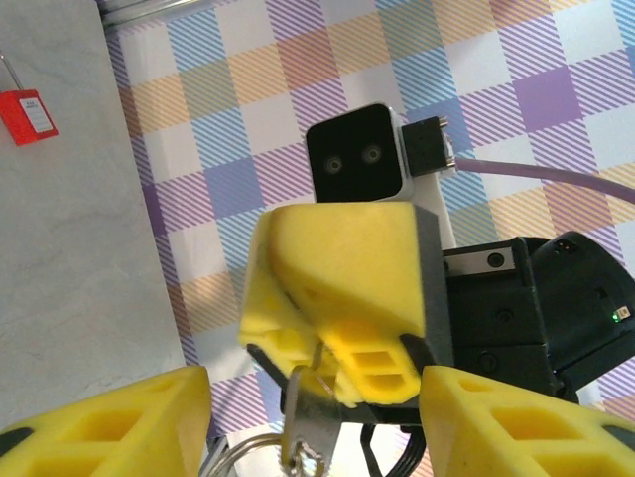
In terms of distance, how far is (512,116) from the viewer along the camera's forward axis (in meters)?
0.631

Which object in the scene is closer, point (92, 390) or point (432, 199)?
point (432, 199)

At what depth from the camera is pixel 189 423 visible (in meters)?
0.077

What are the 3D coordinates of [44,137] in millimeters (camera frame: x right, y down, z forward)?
(-258, -98, 371)

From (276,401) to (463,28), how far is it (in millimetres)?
693

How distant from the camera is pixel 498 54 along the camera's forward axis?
24.96 inches

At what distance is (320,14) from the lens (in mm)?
655

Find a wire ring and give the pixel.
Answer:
[243, 450]

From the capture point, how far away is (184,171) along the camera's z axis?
0.665 m

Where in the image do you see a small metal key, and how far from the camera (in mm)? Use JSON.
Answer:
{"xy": [310, 422], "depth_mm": 102}

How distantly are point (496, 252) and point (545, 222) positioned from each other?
0.555m

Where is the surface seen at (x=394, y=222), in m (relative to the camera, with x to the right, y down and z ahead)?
(0.020, -0.004, 0.092)

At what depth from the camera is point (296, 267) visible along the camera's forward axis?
8.0 cm

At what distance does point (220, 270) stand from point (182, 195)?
0.476 feet

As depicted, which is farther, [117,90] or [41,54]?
[117,90]

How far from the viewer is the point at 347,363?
9.9 centimetres

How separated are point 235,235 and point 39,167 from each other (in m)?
0.318

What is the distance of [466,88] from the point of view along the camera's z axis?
637 millimetres
